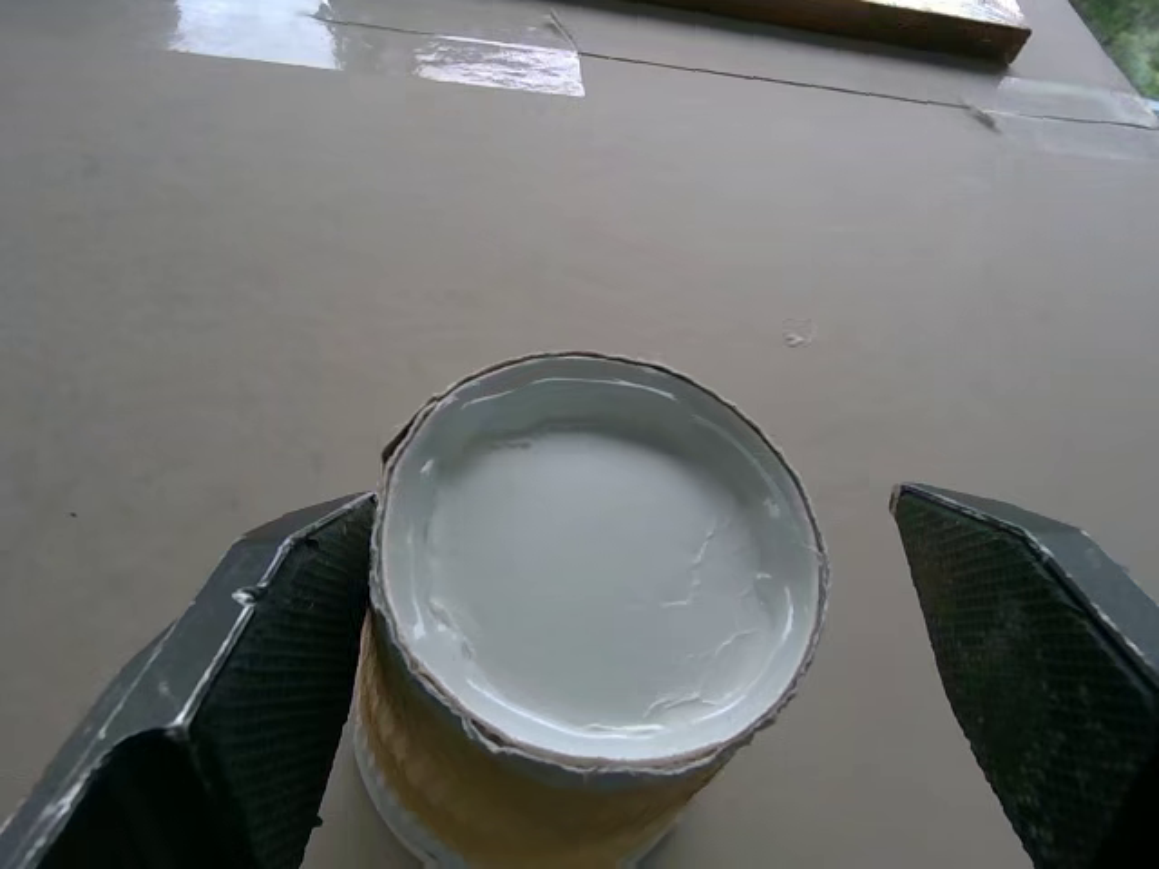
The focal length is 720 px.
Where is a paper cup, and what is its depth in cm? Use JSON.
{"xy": [602, 569], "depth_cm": 8.8}
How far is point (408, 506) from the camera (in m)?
0.086
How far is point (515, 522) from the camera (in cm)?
8.9
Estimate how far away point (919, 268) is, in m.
0.242
